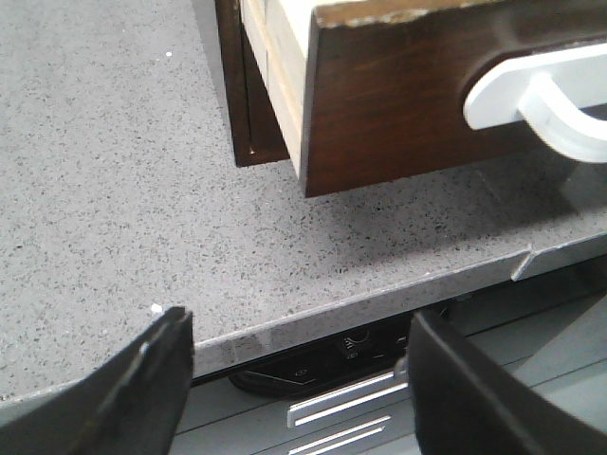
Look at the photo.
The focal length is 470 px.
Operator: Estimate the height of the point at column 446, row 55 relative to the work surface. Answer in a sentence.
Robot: It's 6.7 in up.
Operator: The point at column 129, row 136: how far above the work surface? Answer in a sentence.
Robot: Its height is 0.0 in.
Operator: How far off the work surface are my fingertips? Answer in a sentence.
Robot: I'd estimate 5.7 in.
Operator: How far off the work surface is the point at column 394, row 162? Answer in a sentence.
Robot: It's 4.9 in up.
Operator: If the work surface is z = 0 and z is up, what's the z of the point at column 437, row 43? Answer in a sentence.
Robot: It's 6.9 in up.
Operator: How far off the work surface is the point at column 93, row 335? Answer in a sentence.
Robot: Its height is 0.0 in.
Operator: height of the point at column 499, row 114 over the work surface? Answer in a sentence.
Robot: It's 5.7 in up.
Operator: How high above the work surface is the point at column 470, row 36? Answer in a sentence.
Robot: It's 7.0 in up.
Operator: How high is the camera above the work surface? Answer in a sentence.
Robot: It's 10.2 in up.
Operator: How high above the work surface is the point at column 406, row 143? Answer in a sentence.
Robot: Its height is 5.2 in.
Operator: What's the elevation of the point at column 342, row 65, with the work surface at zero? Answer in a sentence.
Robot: Its height is 6.8 in.
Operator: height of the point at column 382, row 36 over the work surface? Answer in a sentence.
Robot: It's 7.1 in up.
